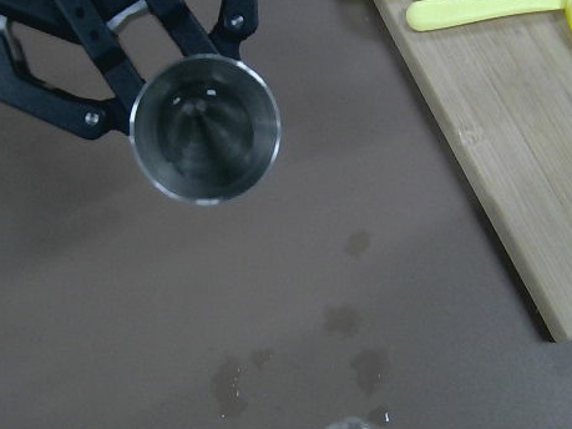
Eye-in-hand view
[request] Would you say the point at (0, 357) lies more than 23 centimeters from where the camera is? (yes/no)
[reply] yes
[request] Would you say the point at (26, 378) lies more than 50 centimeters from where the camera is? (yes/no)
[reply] no
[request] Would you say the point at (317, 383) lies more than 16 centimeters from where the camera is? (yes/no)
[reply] yes
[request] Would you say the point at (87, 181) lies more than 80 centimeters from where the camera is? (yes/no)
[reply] no
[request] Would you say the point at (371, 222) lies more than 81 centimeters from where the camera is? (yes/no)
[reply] no
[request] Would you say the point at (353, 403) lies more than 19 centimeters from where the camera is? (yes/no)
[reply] yes
